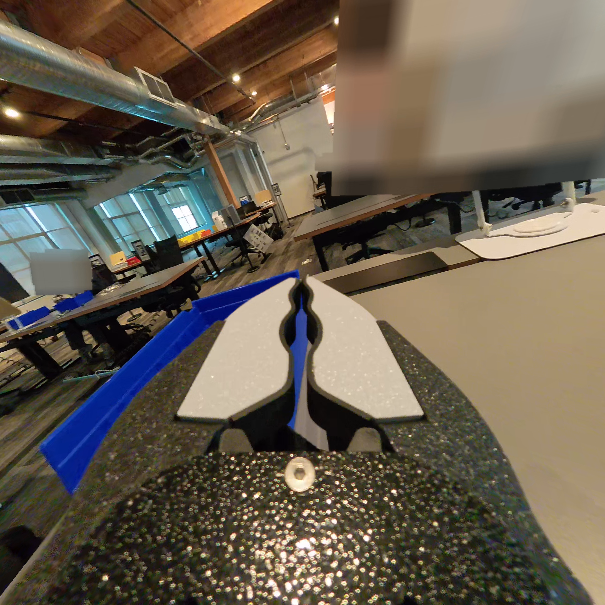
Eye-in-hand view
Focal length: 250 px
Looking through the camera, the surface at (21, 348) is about 2.97 m away.
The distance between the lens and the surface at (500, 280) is 0.37 m.
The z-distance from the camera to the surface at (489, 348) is 0.28 m.
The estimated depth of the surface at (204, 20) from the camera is 3.35 m.
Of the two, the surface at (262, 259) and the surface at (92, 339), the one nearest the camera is the surface at (92, 339).
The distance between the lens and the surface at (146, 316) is 4.02 m.
